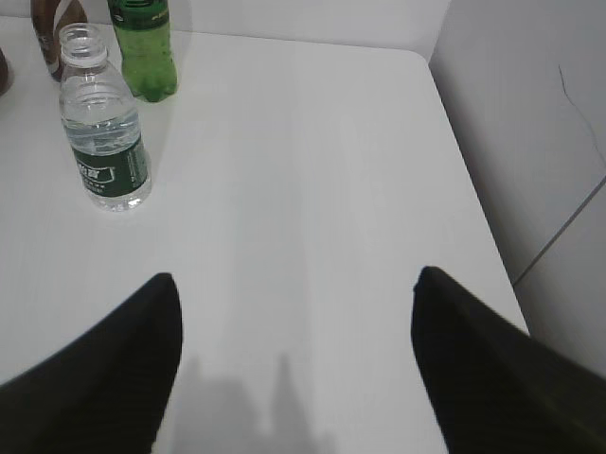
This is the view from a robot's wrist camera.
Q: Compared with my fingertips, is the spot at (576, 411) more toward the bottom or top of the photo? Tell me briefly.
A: The spot at (576, 411) is closer to the bottom edge than the fingertips.
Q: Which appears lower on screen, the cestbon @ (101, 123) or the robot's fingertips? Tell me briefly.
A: The robot's fingertips are lower in the 2D image.
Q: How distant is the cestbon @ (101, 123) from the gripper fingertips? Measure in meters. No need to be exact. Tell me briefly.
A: Right now, the cestbon @ (101, 123) is 0.30 m from the gripper tips.
